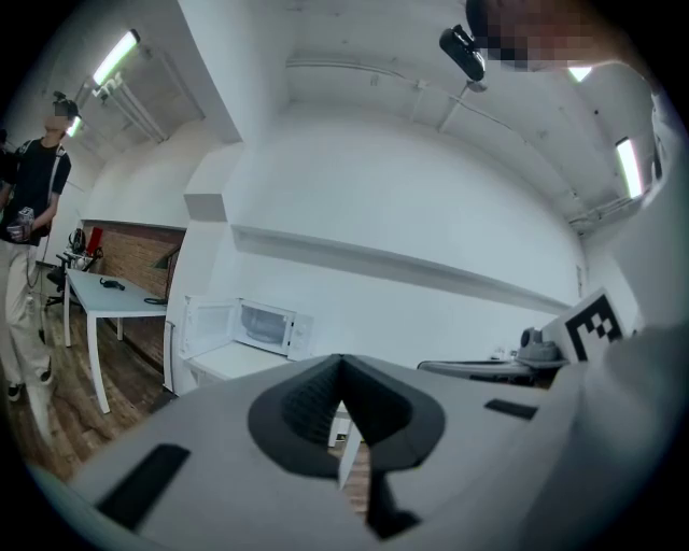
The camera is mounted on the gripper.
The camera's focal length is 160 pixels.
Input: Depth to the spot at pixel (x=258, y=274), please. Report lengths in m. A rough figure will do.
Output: 1.11
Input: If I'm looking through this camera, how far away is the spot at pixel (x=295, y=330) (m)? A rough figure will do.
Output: 0.76
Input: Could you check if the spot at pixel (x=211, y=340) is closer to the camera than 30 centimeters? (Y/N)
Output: N
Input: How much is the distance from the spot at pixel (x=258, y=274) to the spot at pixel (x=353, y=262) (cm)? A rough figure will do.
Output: 70
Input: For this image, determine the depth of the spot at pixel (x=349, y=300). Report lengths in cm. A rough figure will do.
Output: 113
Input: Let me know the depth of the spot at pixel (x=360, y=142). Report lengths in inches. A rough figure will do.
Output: 45
